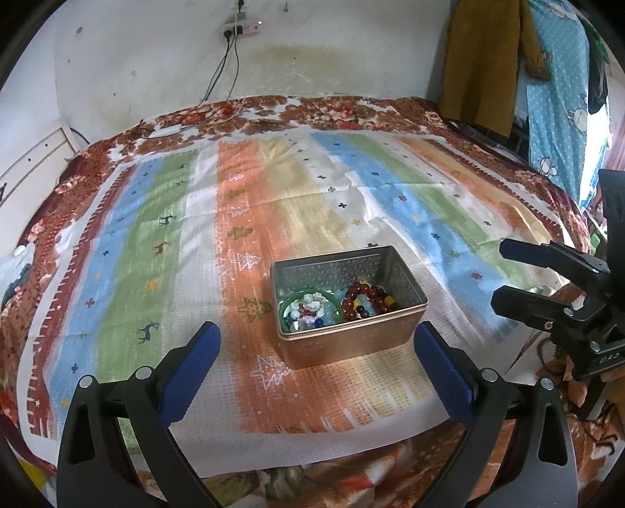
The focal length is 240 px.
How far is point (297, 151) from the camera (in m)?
0.63
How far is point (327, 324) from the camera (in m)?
0.27
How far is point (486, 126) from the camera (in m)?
0.81
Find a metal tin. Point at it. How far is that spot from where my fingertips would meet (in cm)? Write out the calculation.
Where the fingertips would meet: at (316, 320), depth: about 13.1 cm
Metal tin: at (376, 265), depth: about 28.4 cm
Forward = object depth - fingertip depth = 28.4 - 13.1 = 15.3 cm
Right of the fingertips: about 7.2 cm
Down from the fingertips: about -2.6 cm
Distance = sqrt(forward^2 + right^2 + down^2) = sqrt(15.3^2 + 7.2^2 + (-2.6)^2) = 17.1 cm
